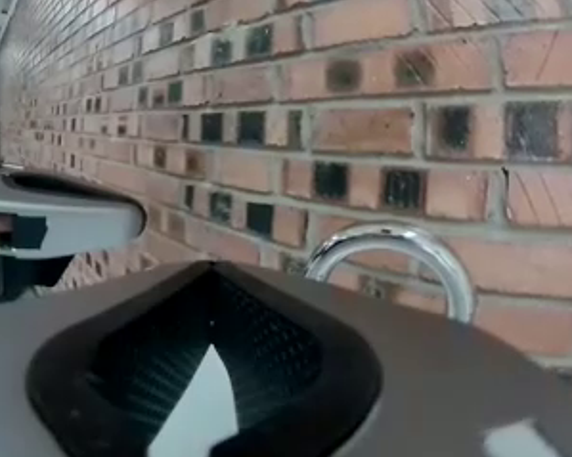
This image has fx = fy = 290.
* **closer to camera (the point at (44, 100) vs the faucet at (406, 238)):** faucet at (406, 238)
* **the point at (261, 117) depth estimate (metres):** 0.362
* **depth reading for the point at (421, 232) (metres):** 0.225
